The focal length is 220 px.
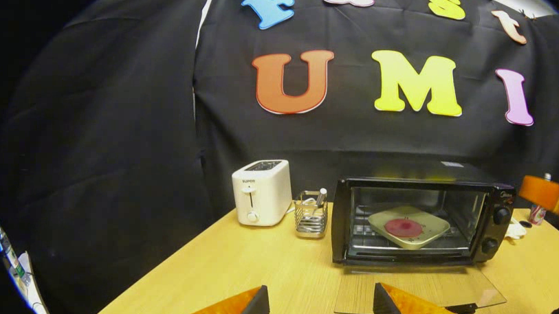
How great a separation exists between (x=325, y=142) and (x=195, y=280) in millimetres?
619

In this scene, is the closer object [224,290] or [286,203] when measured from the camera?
[224,290]

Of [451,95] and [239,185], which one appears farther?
[451,95]

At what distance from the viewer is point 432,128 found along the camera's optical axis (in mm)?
631

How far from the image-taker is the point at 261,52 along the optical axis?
776 millimetres

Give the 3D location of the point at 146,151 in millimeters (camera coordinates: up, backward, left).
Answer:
(45, -670, 468)

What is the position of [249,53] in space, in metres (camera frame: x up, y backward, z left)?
(0.472, -0.786, 0.141)

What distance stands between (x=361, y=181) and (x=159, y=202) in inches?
27.72

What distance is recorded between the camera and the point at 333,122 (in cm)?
74.4

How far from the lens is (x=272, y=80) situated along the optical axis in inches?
30.84

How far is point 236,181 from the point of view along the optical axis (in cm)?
53.2

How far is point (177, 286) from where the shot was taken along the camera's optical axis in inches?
12.27

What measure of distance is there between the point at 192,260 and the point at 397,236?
0.425m

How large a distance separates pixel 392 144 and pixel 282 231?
49.8cm

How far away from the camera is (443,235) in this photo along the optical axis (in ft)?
1.012

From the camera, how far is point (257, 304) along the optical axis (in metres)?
0.105

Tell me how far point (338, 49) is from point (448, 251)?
2.604 feet

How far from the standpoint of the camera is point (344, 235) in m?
0.336

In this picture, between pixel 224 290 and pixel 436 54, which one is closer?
pixel 224 290

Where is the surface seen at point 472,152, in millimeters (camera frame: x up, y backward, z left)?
(59, -574, -687)

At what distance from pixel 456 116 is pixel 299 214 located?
2.233 feet
